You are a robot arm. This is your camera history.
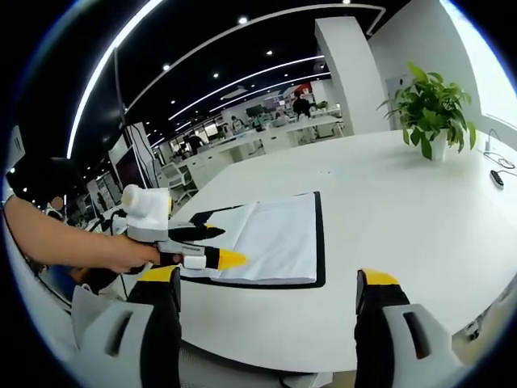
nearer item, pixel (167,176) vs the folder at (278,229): folder at (278,229)
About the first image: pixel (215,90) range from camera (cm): 443.2
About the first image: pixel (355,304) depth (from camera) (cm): 18.6
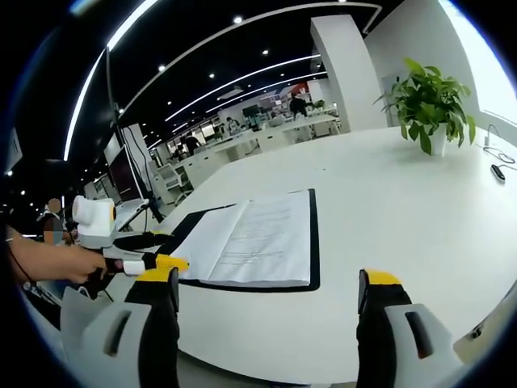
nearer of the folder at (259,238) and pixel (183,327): pixel (183,327)
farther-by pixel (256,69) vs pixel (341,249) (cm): 378.4
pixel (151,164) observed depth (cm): 314.2
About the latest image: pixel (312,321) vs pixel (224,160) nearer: pixel (312,321)
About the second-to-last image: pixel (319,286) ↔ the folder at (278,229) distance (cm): 17.1
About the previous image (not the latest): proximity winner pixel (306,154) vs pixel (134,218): pixel (134,218)
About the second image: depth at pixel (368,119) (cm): 220.6
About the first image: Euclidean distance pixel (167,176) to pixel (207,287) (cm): 348.0
